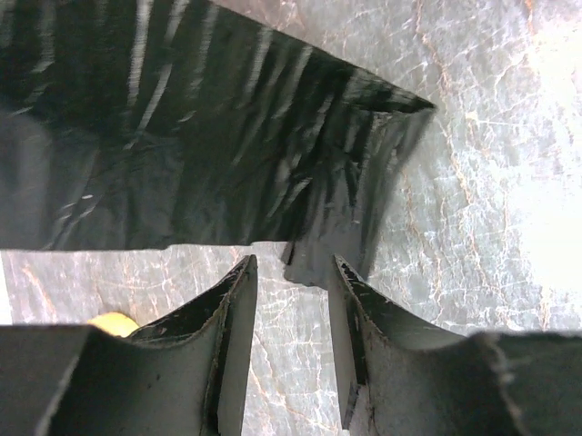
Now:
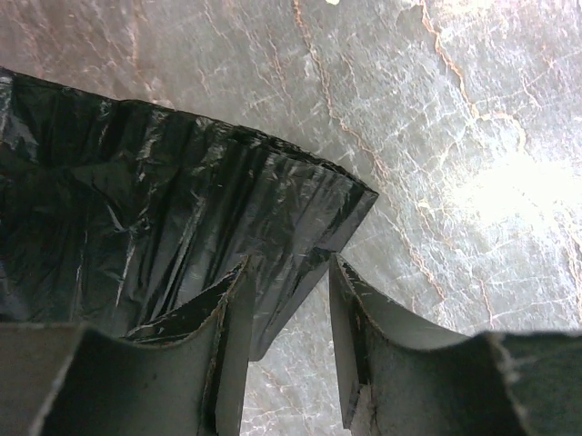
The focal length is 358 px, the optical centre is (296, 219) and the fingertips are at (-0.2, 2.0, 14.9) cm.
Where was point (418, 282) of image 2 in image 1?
[452, 184]
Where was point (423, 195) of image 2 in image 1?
[474, 108]
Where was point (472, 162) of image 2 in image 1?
[522, 85]
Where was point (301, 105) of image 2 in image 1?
[395, 20]
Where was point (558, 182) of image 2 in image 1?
out of view
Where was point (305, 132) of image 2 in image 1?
[392, 42]
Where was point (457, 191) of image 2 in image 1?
[504, 108]
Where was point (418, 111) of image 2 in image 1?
[488, 35]
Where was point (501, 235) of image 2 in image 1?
[532, 153]
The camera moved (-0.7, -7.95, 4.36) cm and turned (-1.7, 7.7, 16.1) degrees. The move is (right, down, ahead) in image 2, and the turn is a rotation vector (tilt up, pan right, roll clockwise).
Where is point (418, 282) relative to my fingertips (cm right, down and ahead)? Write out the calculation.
Match in image 1: (452, 184)
Lens distortion: small
With the camera's turn undone = (452, 184) rotated by (1.7, -7.7, -16.1) degrees = (382, 141)
Disparity in y = 141 - 282 = -141 px
Pixels from centre = 141 - 219 = -78 px
Depth = (focal length × move down - pixels from centre × move ahead) / disparity = (358 × (-7.95) - (-78) × 4.36) / (-141) = (-2846.1 - (-340.08)) / (-141) = -2506.02 / (-141) = 17.8 cm
Right of the camera = (x - centre x) × depth / focal length = (418 - 296) × 17.8 / 358 = 6.1 cm
Down from the camera = (y - centre y) × depth / focal length = (282 - 219) × 17.8 / 358 = 3.1 cm
Offset = (right, down, depth) - fingertips = (6.1, 3.1, 17.8) - (-0.2, 2.0, 14.9) = (6.3, 1.1, 2.9) cm
Between the fingers? no
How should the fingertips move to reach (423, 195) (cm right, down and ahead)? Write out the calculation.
Match in image 1: (474, 108)
Lens distortion: small
With the camera's turn undone = (474, 108) rotated by (1.7, -7.7, -16.1) degrees = (383, 65)
Disparity in y = 65 - 195 = -130 px
Pixels from centre = 65 - 219 = -154 px
Depth = (focal length × move down - pixels from centre × move ahead) / disparity = (358 × (-7.95) - (-154) × 4.36) / (-130) = (-2846.1 - (-671.44)) / (-130) = -2174.66 / (-130) = 16.7 cm
Right of the camera = (x - centre x) × depth / focal length = (423 - 296) × 16.7 / 358 = 5.9 cm
Down from the camera = (y - centre y) × depth / focal length = (195 - 219) × 16.7 / 358 = -1.1 cm
Offset = (right, down, depth) - fingertips = (5.9, -1.1, 16.7) - (-0.2, 2.0, 14.9) = (6.1, -3.1, 1.8) cm
Between the fingers? no
